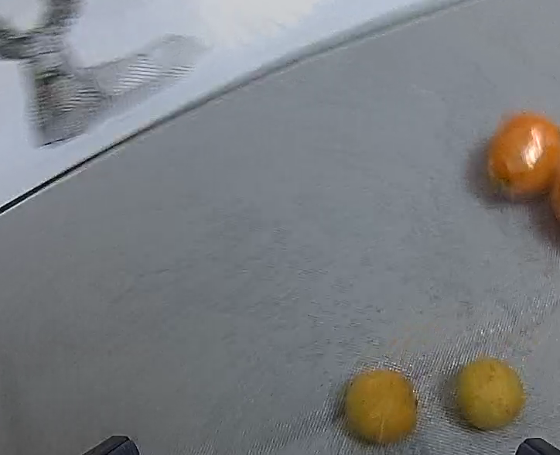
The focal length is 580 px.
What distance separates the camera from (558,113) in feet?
0.873

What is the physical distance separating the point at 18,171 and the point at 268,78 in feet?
0.553

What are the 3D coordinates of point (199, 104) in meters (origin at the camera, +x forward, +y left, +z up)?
(0.335, 0.048, 0.074)

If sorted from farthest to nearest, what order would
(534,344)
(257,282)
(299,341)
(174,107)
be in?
(174,107) → (257,282) → (299,341) → (534,344)

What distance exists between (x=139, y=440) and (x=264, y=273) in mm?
92

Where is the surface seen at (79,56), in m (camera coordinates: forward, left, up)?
(0.377, 0.142, 0.122)

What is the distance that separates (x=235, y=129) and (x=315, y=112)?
0.044 metres

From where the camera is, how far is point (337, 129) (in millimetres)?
295

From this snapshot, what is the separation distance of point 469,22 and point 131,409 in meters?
0.283

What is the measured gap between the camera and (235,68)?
0.344 metres

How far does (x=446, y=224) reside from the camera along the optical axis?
0.813ft

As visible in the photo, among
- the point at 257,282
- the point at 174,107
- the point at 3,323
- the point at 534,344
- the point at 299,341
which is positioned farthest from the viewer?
the point at 174,107

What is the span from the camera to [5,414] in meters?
0.248

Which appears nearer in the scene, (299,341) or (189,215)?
(299,341)

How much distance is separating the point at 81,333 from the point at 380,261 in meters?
0.145

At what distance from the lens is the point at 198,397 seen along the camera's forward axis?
23.1 cm

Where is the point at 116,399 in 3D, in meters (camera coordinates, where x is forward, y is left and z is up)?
(0.239, 0.074, -0.074)

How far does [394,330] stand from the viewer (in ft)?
0.740

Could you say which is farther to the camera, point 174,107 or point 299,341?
point 174,107

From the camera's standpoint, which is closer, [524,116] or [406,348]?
[406,348]

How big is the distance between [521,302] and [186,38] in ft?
0.891

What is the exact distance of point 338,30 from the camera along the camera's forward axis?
13.43 inches

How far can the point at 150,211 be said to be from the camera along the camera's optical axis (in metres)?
0.296
